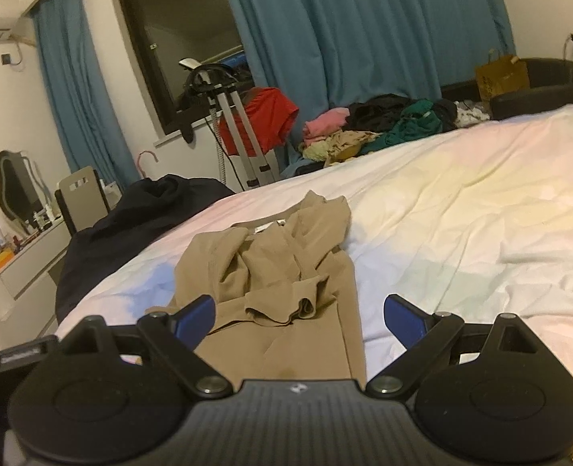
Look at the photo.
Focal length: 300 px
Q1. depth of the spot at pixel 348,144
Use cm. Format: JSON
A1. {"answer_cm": 118.8}

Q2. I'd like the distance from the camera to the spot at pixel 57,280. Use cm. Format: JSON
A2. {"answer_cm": 106.7}

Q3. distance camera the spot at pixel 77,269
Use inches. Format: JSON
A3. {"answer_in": 21.7}

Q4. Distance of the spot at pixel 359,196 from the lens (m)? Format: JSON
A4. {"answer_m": 0.488}

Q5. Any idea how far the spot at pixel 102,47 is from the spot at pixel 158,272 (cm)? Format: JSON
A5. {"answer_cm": 187.1}

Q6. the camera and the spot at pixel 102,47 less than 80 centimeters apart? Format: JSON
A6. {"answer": false}

